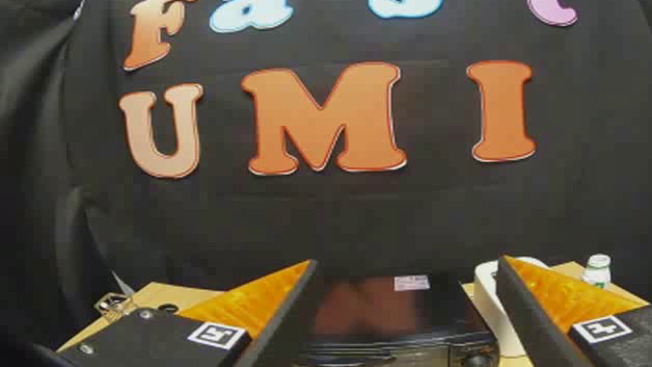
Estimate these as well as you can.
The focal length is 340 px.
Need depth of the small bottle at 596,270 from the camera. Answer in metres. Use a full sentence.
The small bottle at 596,270 lies at roughly 0.415 metres from the camera.
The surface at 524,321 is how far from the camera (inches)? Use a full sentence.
Looking through the camera, the surface at 524,321 is about 3.9 inches away.
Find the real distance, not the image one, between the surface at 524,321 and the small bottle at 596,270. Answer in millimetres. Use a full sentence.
As the crow flies, the surface at 524,321 to the small bottle at 596,270 is 498 millimetres.
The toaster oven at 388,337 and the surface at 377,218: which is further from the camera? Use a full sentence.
Of the toaster oven at 388,337 and the surface at 377,218, the more remote from the camera is the surface at 377,218.
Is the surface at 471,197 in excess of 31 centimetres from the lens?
yep
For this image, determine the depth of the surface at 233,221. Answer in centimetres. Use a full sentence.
Looking through the camera, the surface at 233,221 is about 90.1 centimetres away.
